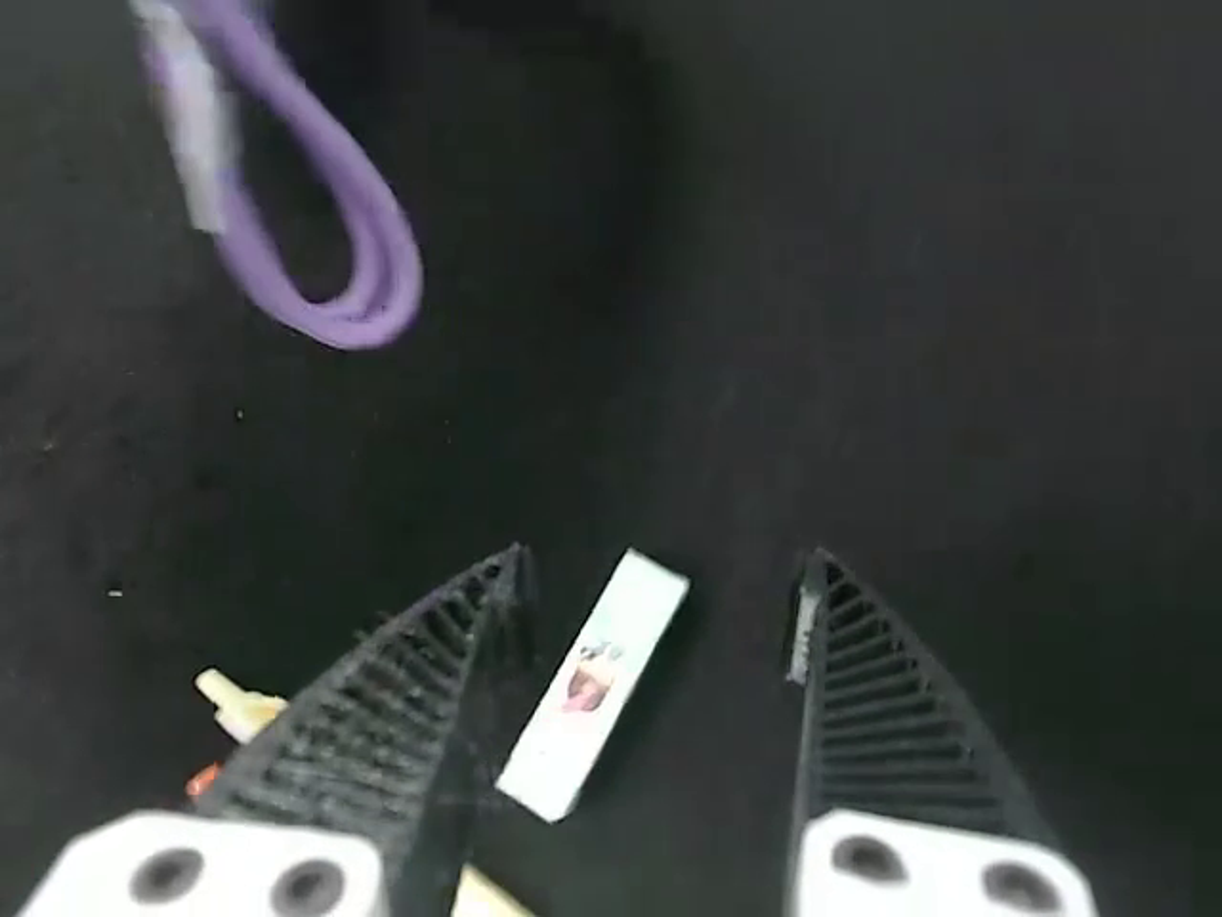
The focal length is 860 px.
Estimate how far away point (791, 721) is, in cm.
20.2
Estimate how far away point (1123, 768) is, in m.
0.192
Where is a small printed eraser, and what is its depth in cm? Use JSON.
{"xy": [558, 749], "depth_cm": 19.2}
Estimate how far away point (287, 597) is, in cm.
22.5
